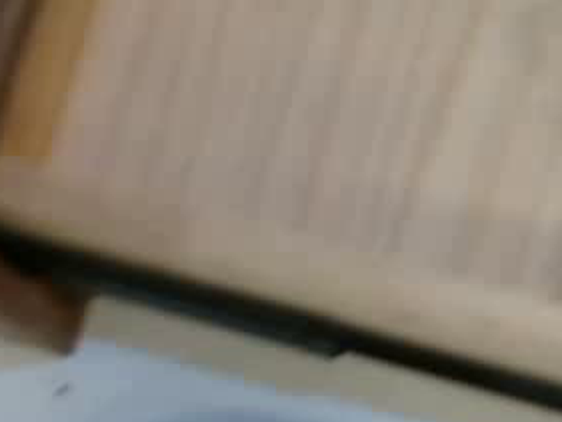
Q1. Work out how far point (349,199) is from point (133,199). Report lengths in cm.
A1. The 3D distance between point (349,199) and point (133,199) comes to 11cm.

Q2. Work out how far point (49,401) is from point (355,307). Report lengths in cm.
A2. The 3D distance between point (49,401) and point (355,307) comes to 17cm.

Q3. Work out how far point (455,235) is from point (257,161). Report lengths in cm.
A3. The 3D distance between point (455,235) and point (257,161) comes to 8cm.

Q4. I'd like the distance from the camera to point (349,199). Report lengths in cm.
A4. In camera coordinates, point (349,199) has a depth of 45cm.

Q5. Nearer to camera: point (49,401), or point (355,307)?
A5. Point (49,401) and point (355,307) differ in depth, and the closer of them is point (355,307).

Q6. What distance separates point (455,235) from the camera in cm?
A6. Point (455,235) lies at roughly 44cm from the camera.

